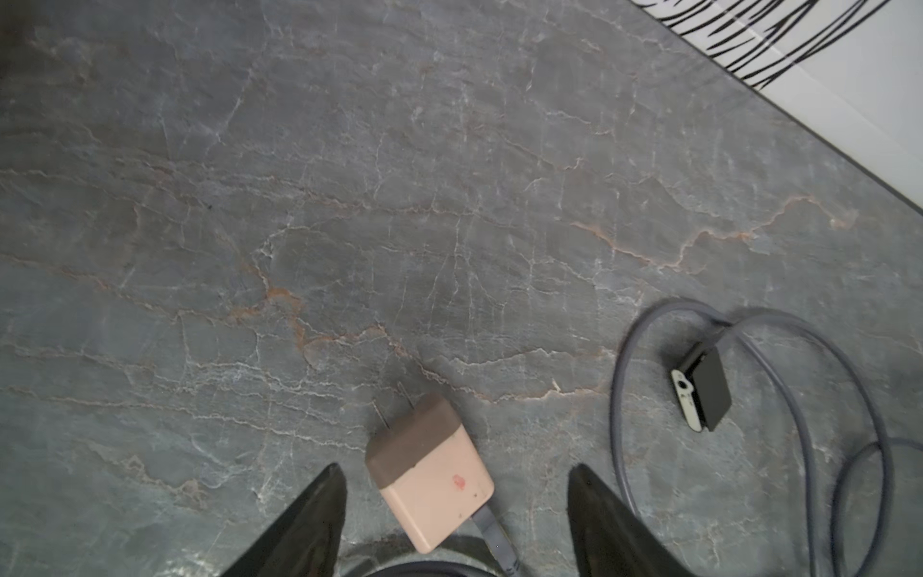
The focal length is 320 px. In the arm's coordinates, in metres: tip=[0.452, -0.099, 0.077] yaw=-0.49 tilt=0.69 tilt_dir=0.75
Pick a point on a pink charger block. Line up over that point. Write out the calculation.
Pink charger block: at (430, 475)
Going straight down, the gripper lands at: (431, 437)
Error right in the picture ≈ 0.001 m
Error up in the picture ≈ -0.014 m
Picture right, in the arm's axes = (cos(yaw), sin(yaw)) = (cos(-0.49), sin(-0.49)) = (0.882, -0.471)
Picture up, in the arm's axes = (-sin(yaw), cos(yaw)) = (0.471, 0.882)
Move = error right · picture right + error up · picture up = 0.001 · (0.882, -0.471) + (-0.014) · (0.471, 0.882) = (-0.006, -0.013) m
Goal = tip + move = (0.452, -0.099) + (-0.006, -0.013) = (0.446, -0.112) m
Distance to move = √((-0.006)² + (-0.013)²) = 0.014 m
Lined up already (within 0.02 m)? 0.014 < 0.02, so yes
